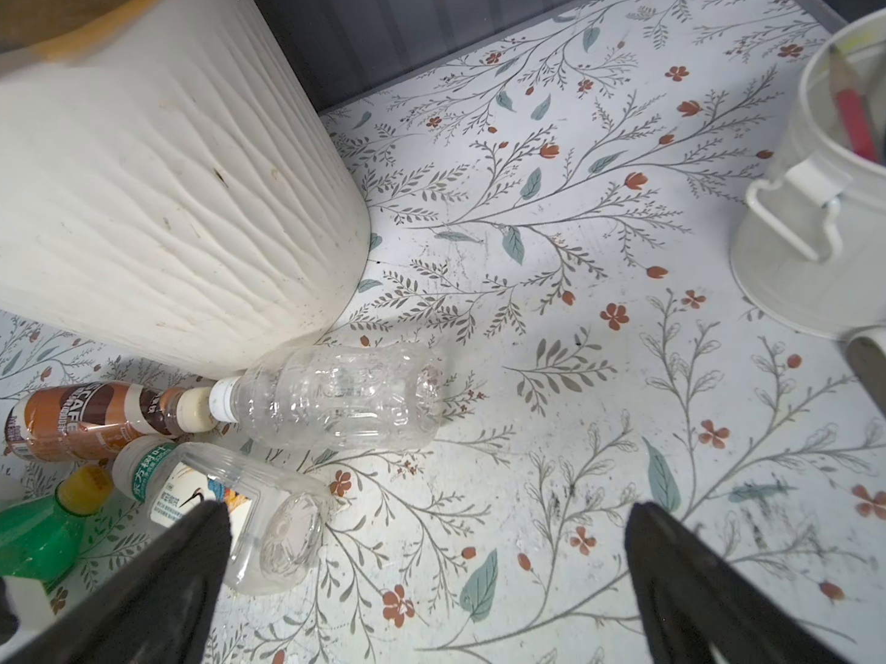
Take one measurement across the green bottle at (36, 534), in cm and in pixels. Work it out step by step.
Real span ~ 6.0 cm
Opposite edges: (10, 507), (69, 569)
Span in pixels = sqrt((69 - 10)**2 + (569 - 507)**2) = 86 px
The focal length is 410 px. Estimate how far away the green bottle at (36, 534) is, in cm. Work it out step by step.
Depth = focal length * real span / span in pixels = 410 * 6.0 / 86 = 28.6 cm
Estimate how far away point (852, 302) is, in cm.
19.0
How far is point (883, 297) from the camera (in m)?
0.182
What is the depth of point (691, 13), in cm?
35.9
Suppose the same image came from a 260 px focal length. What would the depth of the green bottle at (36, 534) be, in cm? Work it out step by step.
Depth = focal length * real span / span in pixels = 260 * 6.0 / 86 = 18.1 cm
